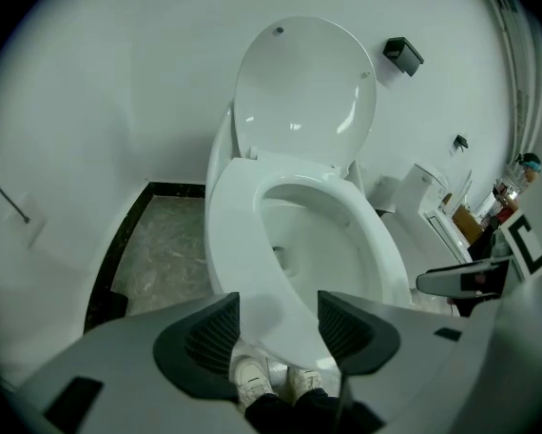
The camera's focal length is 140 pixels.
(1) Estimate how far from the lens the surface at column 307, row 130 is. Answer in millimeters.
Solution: Approx. 328 millimeters
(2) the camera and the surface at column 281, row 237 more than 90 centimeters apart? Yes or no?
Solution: No
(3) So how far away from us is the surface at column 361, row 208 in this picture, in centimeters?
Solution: Approx. 30.2 centimeters
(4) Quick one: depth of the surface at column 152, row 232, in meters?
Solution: Approx. 0.581 meters
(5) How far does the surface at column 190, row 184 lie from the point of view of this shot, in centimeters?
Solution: Approx. 74.2 centimeters
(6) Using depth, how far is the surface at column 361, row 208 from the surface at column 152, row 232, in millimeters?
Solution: Approx. 836 millimeters
